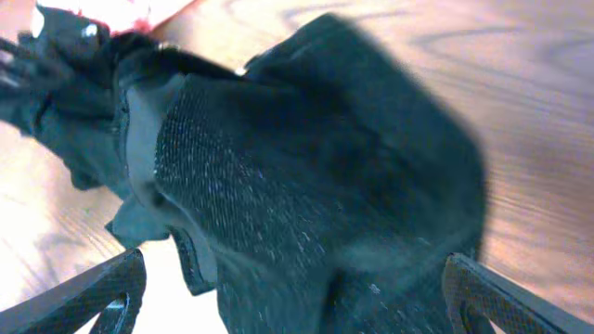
Input: Distance from camera: which is greater, point <450, 90> or point <84, 133>?
Output: Point <84, 133>
Input: Measure the straight-line distance from point <36, 293> to point <450, 90>.
Output: 642 mm
Input: Which one's nearer, point <78, 153> or point <591, 186>?
Output: Point <591, 186>
Input: Farther one, point <59, 161> or point <84, 290>?
Output: Point <59, 161>
